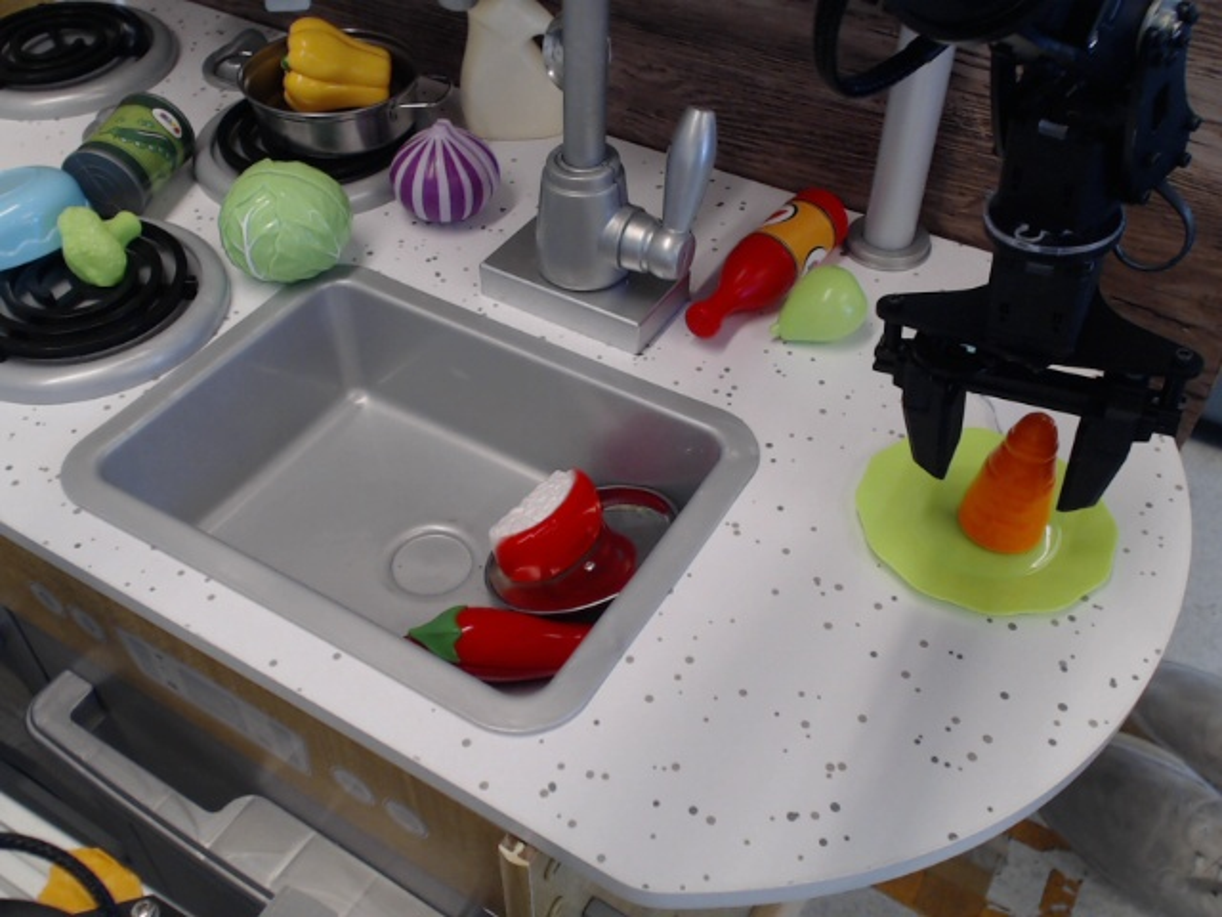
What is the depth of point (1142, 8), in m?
0.288
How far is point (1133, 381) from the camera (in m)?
0.375
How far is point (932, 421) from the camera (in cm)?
40.9
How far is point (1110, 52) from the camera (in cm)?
28.9
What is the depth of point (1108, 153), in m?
0.322
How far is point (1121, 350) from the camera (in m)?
0.370
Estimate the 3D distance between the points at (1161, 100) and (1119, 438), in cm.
11.2
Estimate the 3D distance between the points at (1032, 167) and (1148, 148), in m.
0.031
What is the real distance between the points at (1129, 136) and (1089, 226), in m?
0.033
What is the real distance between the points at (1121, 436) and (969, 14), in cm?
17.9
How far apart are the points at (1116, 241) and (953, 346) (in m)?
0.076
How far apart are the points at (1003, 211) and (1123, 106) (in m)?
0.043
